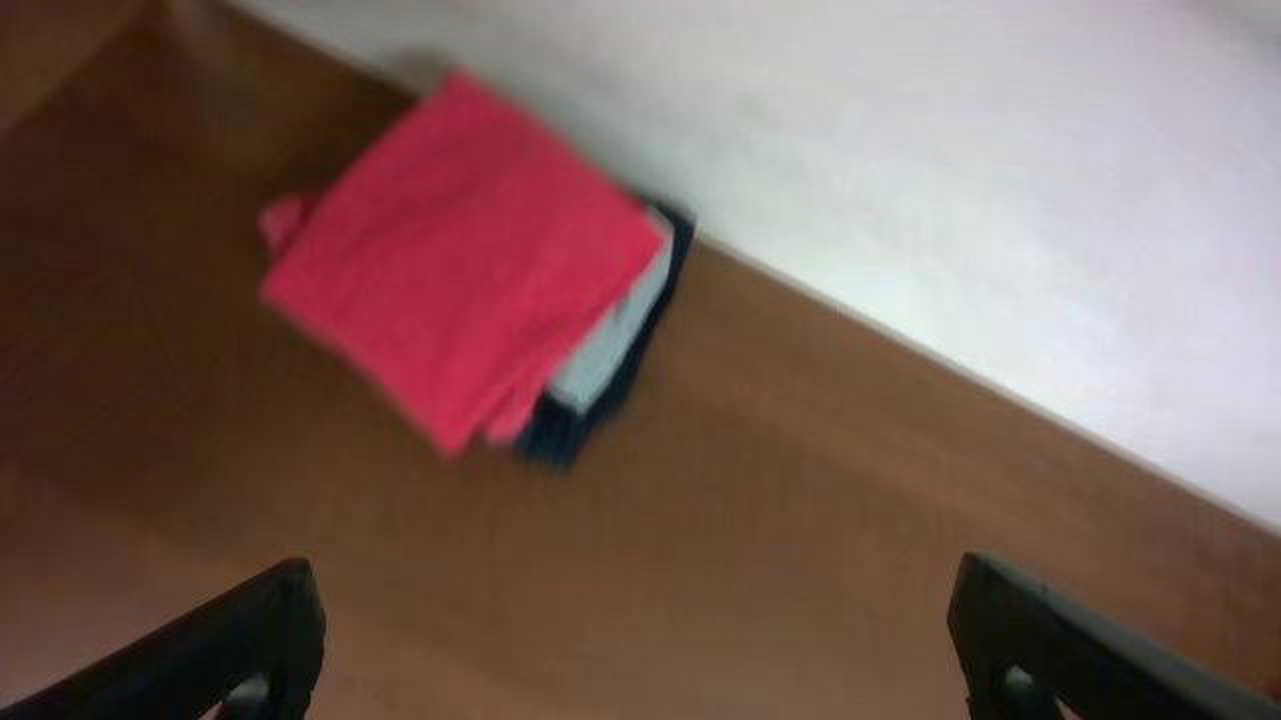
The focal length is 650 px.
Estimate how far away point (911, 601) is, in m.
0.57
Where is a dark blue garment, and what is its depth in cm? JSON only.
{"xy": [557, 431], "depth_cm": 50.9}
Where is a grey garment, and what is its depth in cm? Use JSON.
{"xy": [589, 369], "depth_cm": 48.8}
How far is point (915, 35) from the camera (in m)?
0.39
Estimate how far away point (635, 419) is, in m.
0.56
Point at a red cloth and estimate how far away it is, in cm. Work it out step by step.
Location: (461, 259)
Edge pixels: (355, 363), (550, 135)
Span in the image = sqrt((550 - 355)**2 + (363 - 135)**2) = 300 px
Physical span ~ 21.7 cm
Distance = focal length * physical span / span in the image = 650 * 21.7 / 300 = 47.0 cm
